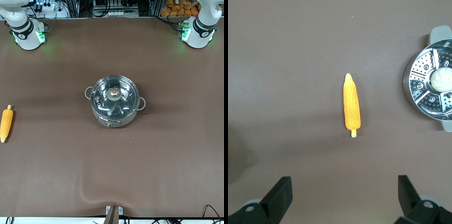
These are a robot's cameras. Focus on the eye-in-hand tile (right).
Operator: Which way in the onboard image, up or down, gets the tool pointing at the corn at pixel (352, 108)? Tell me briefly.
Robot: Direction: up.
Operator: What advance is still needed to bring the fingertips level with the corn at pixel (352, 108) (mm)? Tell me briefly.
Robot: The corn at pixel (352, 108) is 412 mm ahead.
